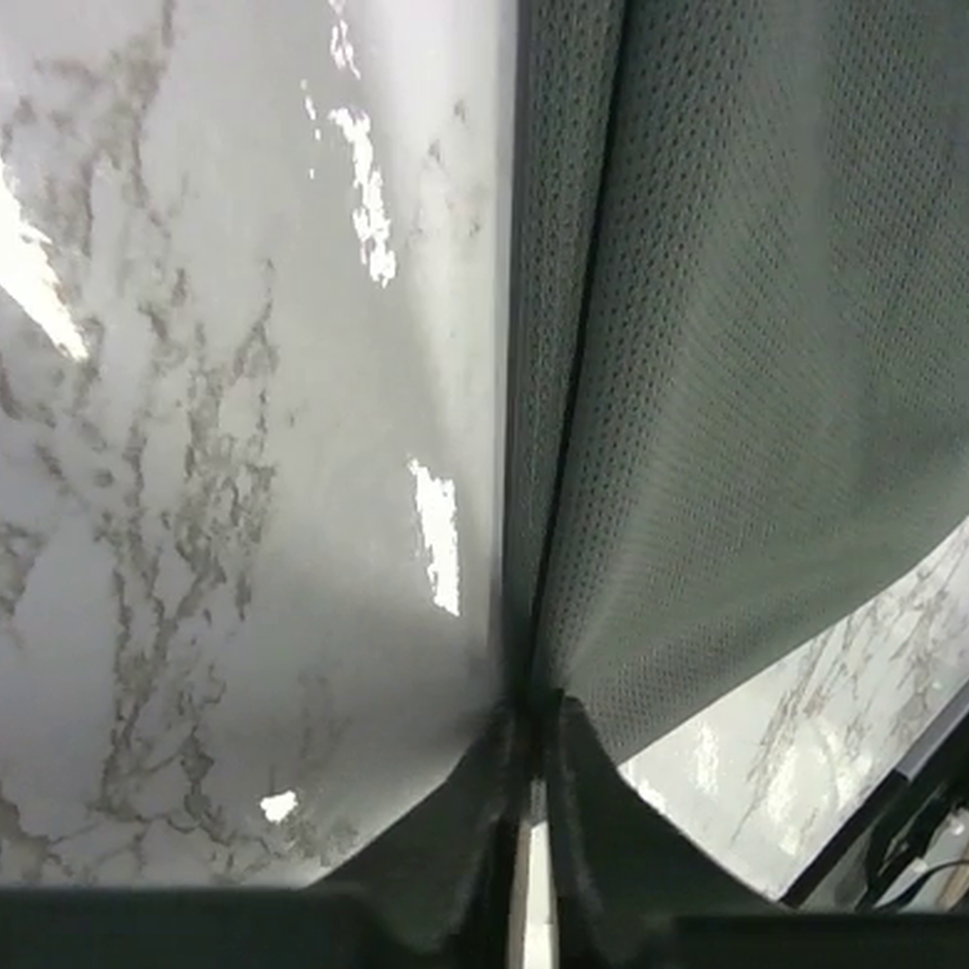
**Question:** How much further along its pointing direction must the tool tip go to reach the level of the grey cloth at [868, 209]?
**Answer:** 0.064 metres from the fingertips.

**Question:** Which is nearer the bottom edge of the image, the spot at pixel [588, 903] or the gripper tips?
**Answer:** The spot at pixel [588, 903] is closer to the bottom edge than the gripper tips.

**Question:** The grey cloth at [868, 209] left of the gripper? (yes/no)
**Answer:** No

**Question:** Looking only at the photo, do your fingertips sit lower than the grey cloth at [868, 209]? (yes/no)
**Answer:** Yes.

